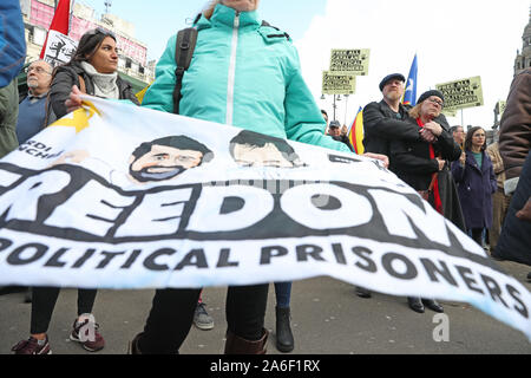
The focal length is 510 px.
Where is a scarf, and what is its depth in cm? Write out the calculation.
Location: (437, 178)
Endpoints: (419, 117), (440, 213)
Size in pixels = sqrt((440 - 419)^2 + (213 - 117)^2) = 98 px
Real size ≈ 74.1 cm
Distance from the camera = focal length * real size / size in pixels = 510 * 74.1 / 98 = 385.6 cm
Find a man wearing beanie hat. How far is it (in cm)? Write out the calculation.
Location: (389, 125)
Endpoints: (364, 295), (399, 73)
Size in pixels = sqrt((399 - 364)^2 + (295 - 73)^2) = 225 px
Real size ≈ 177.2 cm
Distance from the camera = focal length * real size / size in pixels = 510 * 177.2 / 225 = 401.7 cm
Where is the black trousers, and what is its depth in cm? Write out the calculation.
Location: (182, 317)
Endpoints: (144, 327), (266, 304)
Size in pixels = sqrt((266 - 144)^2 + (327 - 304)^2) = 124 px
Real size ≈ 43.7 cm
Distance from the camera = focal length * real size / size in pixels = 510 * 43.7 / 124 = 179.7 cm
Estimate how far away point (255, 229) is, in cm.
153.2
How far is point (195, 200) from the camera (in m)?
1.676
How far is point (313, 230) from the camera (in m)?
1.509
